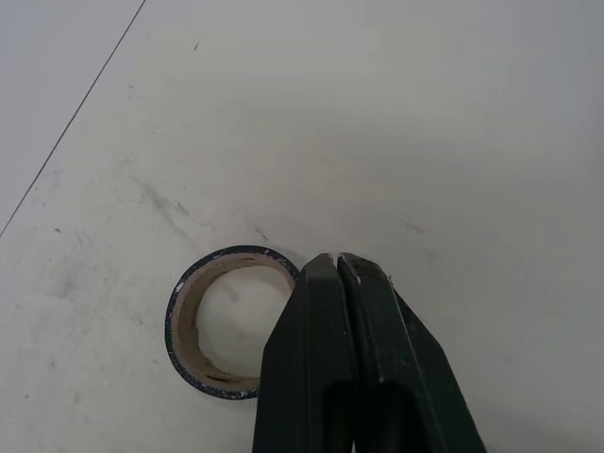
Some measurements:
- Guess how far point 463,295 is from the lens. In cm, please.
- I'd say 10.0 centimeters.
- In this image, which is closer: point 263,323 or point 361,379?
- That would be point 361,379.
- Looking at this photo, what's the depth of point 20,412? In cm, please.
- 11.1 centimeters from the camera.
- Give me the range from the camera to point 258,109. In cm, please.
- The depth is 12.8 centimeters.
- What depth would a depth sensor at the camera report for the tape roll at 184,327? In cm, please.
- The tape roll at 184,327 sits about 10.4 centimeters away.
